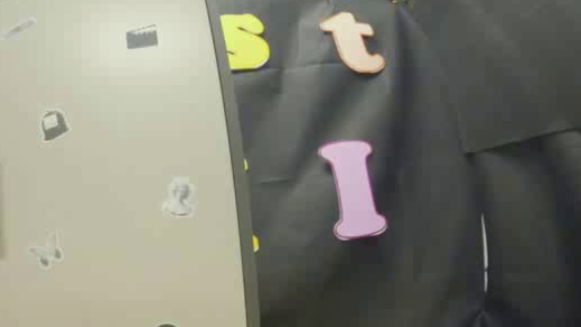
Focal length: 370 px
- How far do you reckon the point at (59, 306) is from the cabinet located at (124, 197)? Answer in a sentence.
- The distance is about 0.177 meters.
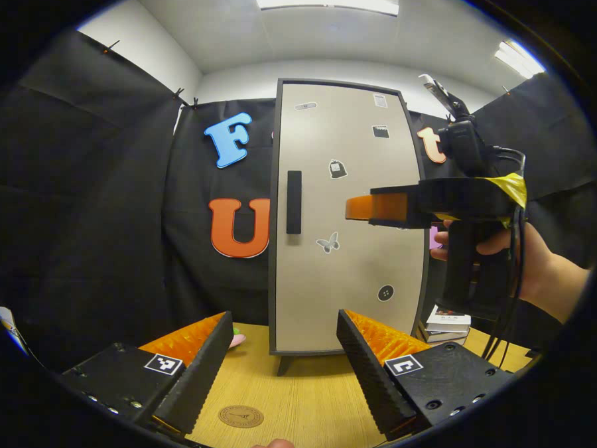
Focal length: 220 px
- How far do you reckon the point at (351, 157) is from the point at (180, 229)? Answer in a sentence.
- The distance is about 0.801 meters.
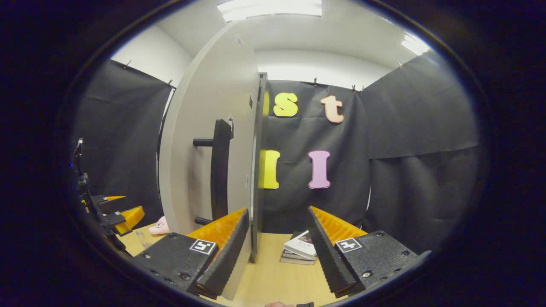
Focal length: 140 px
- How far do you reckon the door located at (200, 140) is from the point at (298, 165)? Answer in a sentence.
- The distance is about 0.780 meters.
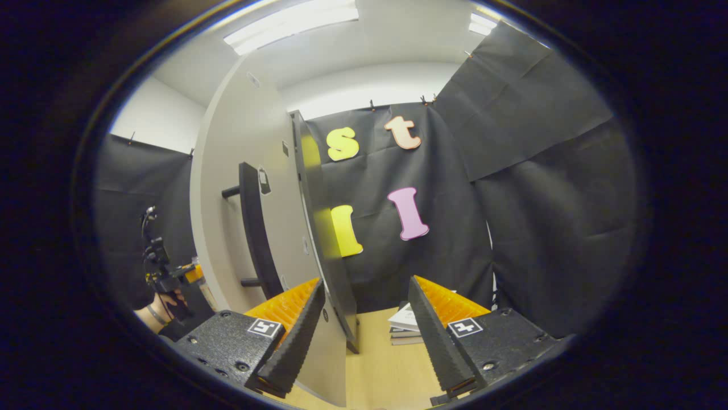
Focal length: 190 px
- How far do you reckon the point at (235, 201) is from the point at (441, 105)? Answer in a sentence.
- The distance is about 1.226 meters.
